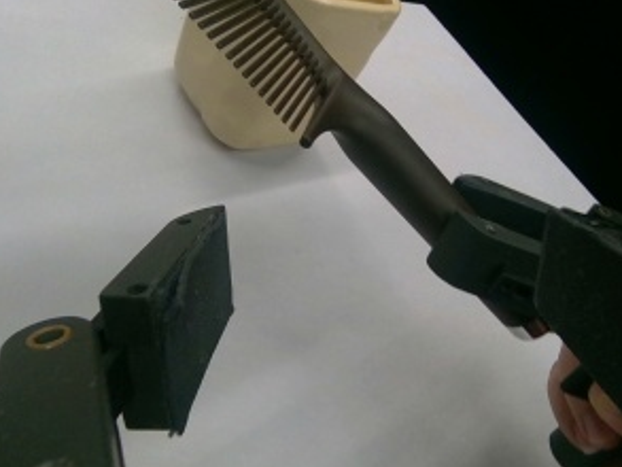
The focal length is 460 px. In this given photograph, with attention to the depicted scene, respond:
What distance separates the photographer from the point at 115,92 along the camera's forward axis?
0.269 metres

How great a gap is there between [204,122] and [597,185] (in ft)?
3.570

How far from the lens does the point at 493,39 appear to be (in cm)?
115.8

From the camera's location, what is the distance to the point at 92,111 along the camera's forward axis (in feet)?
0.834

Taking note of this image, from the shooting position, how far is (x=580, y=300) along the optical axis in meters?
0.091

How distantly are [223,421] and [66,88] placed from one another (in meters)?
0.195

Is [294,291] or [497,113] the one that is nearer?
[294,291]

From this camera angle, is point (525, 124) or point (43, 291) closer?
point (43, 291)

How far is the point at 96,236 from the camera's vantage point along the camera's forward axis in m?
0.216

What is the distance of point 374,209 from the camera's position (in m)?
0.320

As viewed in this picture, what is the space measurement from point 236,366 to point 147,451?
0.163ft

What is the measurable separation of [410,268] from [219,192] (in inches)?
5.21

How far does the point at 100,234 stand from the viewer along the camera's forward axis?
21.7 cm

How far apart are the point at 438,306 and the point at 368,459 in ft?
0.368

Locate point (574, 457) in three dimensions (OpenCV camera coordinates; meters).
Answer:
(0.117, 0.100, 0.197)

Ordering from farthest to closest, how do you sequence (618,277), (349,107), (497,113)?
(497,113) → (349,107) → (618,277)

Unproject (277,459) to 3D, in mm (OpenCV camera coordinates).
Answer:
(-14, 96, 197)

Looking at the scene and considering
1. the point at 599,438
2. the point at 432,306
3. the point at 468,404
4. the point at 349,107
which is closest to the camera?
the point at 349,107

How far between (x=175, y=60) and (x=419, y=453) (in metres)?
0.265

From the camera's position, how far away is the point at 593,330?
0.088 metres

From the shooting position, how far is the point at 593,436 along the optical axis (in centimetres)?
17.8

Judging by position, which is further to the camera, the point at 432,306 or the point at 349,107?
the point at 432,306

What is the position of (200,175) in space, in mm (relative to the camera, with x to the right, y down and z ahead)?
(-62, -33, 264)
